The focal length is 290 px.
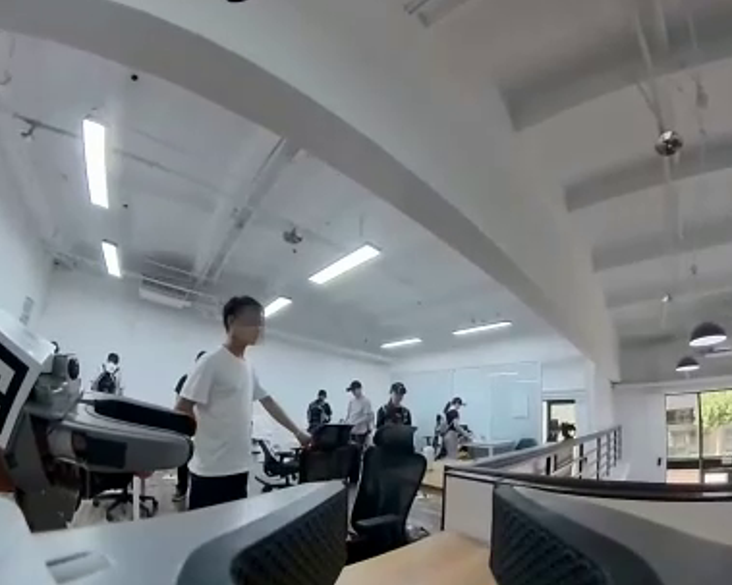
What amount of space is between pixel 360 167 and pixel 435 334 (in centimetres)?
596.1

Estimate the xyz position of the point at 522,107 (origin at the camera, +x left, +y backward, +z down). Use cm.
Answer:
(-125.3, -214.8, -164.9)

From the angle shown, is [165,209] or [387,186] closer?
[387,186]

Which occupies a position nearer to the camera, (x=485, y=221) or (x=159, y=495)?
(x=485, y=221)

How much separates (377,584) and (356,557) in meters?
0.878

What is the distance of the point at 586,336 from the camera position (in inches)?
115.12

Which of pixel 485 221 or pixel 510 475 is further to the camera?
pixel 485 221

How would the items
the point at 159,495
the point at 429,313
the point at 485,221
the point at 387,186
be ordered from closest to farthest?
the point at 387,186 < the point at 485,221 < the point at 159,495 < the point at 429,313

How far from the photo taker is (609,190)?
2642 mm

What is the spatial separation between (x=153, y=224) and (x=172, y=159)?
1.645 meters

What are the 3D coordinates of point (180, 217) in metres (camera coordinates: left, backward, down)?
(2.604, -3.923, -1.116)

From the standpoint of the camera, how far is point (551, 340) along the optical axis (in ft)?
17.054

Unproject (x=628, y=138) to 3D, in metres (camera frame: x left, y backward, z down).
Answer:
(-2.441, -2.086, -1.663)

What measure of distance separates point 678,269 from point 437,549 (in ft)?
18.048

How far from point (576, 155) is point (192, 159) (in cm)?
395.2

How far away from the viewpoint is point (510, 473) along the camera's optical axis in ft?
2.943

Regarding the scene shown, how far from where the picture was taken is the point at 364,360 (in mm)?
6748

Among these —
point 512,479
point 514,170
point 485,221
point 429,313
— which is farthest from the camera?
point 429,313

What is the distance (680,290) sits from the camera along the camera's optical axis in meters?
3.491

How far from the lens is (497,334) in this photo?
5.901m

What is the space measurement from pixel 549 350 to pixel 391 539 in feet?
17.452

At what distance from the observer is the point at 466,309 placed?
6.314 m

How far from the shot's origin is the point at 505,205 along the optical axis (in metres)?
1.753
